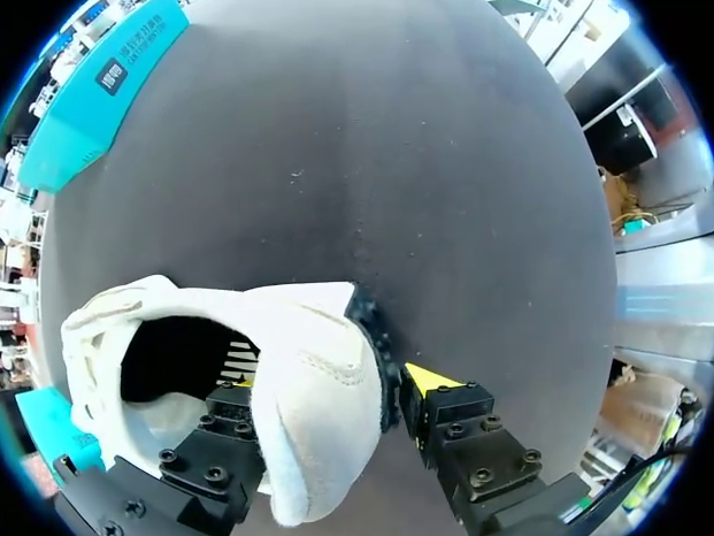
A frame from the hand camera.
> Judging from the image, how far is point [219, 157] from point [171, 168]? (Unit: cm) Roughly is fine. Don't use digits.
six centimetres
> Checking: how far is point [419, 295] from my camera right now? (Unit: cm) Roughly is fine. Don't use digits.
sixteen centimetres
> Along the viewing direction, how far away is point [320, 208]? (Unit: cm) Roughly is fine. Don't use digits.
sixteen centimetres
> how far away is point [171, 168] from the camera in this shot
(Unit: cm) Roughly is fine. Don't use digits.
sixteen centimetres
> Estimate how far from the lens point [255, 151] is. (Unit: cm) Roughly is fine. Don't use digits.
seventeen centimetres
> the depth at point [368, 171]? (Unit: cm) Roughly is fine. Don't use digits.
sixteen centimetres
